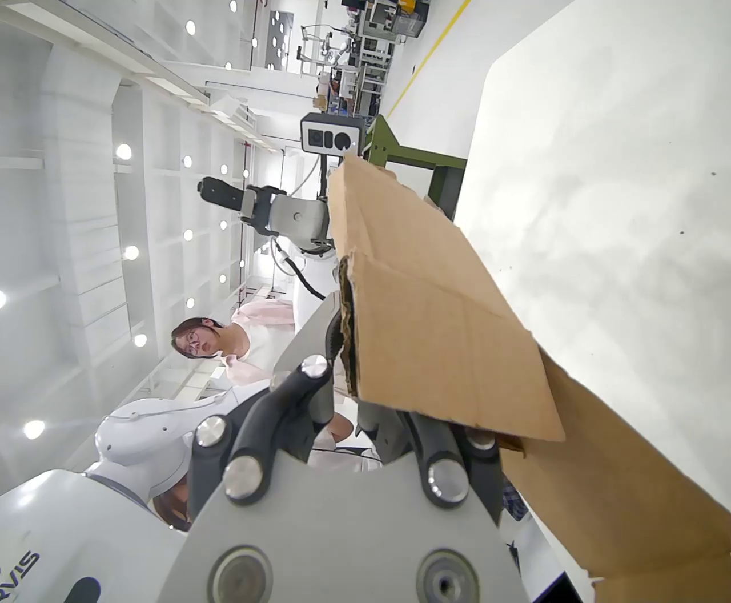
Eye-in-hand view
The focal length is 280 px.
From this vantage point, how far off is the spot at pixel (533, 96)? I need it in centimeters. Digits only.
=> 35.9
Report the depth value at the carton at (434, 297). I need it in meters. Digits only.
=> 0.082
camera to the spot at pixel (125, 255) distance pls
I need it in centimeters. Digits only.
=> 395.0
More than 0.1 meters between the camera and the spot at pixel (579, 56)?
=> yes
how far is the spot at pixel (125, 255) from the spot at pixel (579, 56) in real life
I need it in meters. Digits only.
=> 5.243
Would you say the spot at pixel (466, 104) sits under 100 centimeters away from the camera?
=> no
